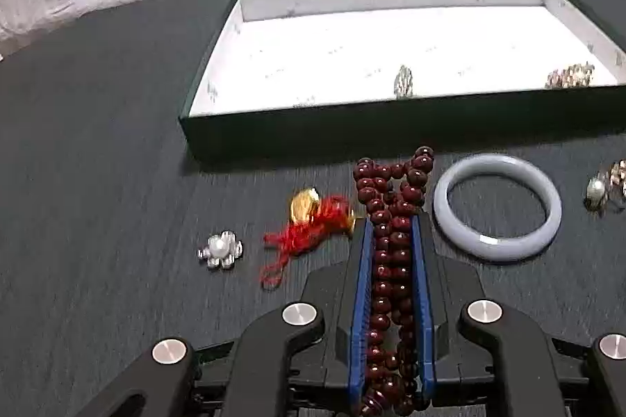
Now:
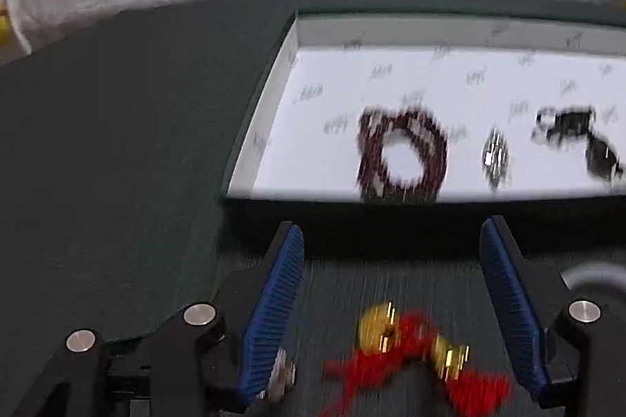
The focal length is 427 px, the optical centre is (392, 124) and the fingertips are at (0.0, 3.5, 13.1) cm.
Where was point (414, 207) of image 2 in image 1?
[329, 109]
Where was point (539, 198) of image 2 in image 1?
[433, 96]
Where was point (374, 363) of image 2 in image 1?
[302, 232]
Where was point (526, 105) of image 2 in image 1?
[436, 47]
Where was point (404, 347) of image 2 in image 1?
[325, 217]
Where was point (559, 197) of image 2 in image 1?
[451, 95]
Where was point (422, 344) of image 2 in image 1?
[340, 216]
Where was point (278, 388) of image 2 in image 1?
[228, 259]
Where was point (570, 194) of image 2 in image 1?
[454, 94]
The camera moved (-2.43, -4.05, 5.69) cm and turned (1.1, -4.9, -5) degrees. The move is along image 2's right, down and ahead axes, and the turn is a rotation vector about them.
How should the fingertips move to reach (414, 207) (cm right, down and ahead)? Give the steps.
In image 1: (329, 109)
Lens distortion: small
Without the rotation = (329, 109) rotated by (-1.1, 4.9, 5) degrees = (367, 113)
Disparity in y = 113 − 207 = -94 px
Pixels from centre = 113 − 124 = -11 px
Depth = (focal length × move down − pixels from centre × move ahead) ÷ disparity = (427 × (-4.05) − (-11) × 5.69) ÷ (-94) = (-1729.35 − (-62.59)) ÷ (-94) = -1666.76 ÷ (-94) = 17.7 cm
Right of the camera = (x − centre x) × depth ÷ focal length = (414 − 392) × 17.7 ÷ 427 = 0.9 cm
Down from the camera = (y − centre y) × depth ÷ focal length = (207 − 124) × 17.7 ÷ 427 = 3.4 cm
Offset = (right, down, depth) − fingertips = (0.9, 3.4, 17.7) − (0.0, 3.5, 13.1) = (0.9, -0.1, 4.6) cm
Is that point where the fingertips would close? no
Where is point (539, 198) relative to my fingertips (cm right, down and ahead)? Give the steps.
In image 1: (433, 96)
Lens distortion: small
Without the rotation = (433, 96) rotated by (-1.1, 4.9, 5) degrees = (472, 109)
Disparity in y = 109 − 198 = -89 px
Pixels from centre = 109 − 124 = -15 px
Depth = (focal length × move down − pixels from centre × move ahead) ÷ disparity = (427 × (-4.05) − (-15) × 5.69) ÷ (-89) = (-1729.35 − (-85.35)) ÷ (-89) = -1644 ÷ (-89) = 18.5 cm
Right of the camera ≈ 6.7 cm
Down from the camera ≈ 3.4 cm
Offset = (right, down, depth) − fingertips = (6.7, 3.4, 18.5) − (0.0, 3.5, 13.1) = (6.7, -0.1, 5.4) cm
Is that point where the fingertips would close? no
